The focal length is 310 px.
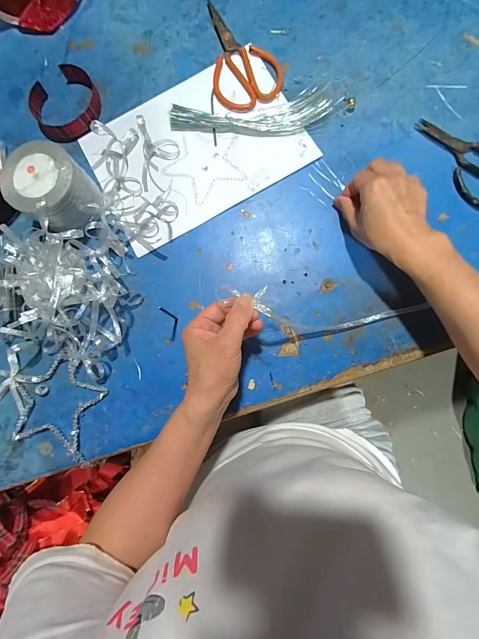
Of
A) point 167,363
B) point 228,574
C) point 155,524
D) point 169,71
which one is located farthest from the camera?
point 169,71

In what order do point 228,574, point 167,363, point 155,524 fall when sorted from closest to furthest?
point 228,574
point 155,524
point 167,363

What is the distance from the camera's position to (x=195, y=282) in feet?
1.394

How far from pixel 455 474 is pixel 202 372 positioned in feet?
3.627

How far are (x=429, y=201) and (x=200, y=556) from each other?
0.474 meters

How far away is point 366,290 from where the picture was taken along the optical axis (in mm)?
411

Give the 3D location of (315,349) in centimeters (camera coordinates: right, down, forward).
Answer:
(10.1, 3.9, 40.5)

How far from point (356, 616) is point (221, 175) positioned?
46.3 centimetres

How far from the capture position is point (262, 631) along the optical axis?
0.536 ft

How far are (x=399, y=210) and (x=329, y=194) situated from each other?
0.113 meters

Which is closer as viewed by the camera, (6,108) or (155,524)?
(155,524)

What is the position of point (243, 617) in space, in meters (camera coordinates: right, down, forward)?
(0.002, 0.167, 0.172)

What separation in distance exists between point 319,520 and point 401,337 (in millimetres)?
270

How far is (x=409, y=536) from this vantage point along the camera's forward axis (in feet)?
0.655

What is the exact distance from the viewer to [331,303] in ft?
1.349

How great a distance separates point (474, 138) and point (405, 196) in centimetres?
19.5

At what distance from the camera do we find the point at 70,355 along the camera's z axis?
0.416 meters

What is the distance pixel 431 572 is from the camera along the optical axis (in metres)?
0.179

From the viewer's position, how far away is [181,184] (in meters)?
0.440

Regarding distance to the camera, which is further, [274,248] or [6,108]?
[6,108]

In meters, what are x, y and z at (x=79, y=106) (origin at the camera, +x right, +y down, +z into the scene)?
(-0.238, -0.316, 0.456)

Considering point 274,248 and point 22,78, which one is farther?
point 22,78

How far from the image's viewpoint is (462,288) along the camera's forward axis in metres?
0.311
